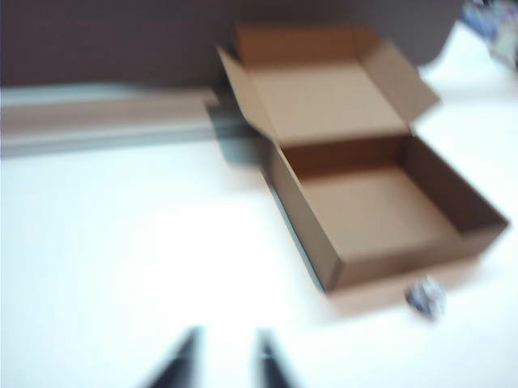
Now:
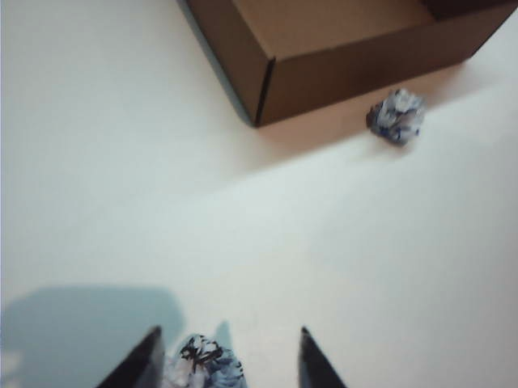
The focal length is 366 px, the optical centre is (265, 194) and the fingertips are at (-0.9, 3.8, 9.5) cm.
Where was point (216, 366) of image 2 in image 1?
out of view
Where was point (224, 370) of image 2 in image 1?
out of view
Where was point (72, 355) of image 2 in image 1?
out of view
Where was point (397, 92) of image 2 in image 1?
[426, 280]
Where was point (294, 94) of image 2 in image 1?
[353, 274]
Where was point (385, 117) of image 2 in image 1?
[419, 299]
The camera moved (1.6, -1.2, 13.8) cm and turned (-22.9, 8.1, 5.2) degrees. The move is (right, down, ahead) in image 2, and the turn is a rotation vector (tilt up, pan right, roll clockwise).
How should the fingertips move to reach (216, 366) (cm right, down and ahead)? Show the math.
Same point in image 1: out of view, so can't triangulate
Depth by eye ≈ 17.1 cm
Right of the camera = (x - centre x) * depth / focal length = (216 - 265) * 17.1 / 366 = -2.3 cm
Down from the camera = (y - centre y) * depth / focal length = (366 - 194) * 17.1 / 366 = 8.0 cm
From the fingertips = (right, down, depth) - fingertips = (-2.3, 8.0, 17.1) - (-0.9, 3.8, 9.5) = (-1.4, 4.2, 7.6) cm
If I closed now, would that point be between the fingertips? no
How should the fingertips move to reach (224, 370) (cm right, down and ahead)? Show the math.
Same point in image 1: out of view, so can't triangulate
Depth by eye ≈ 17.1 cm
Right of the camera = (x - centre x) * depth / focal length = (224 - 265) * 17.1 / 366 = -1.9 cm
Down from the camera = (y - centre y) * depth / focal length = (370 - 194) * 17.1 / 366 = 8.2 cm
From the fingertips = (right, down, depth) - fingertips = (-1.9, 8.2, 17.1) - (-0.9, 3.8, 9.5) = (-1.0, 4.4, 7.6) cm
If I closed now, would that point be between the fingertips? no
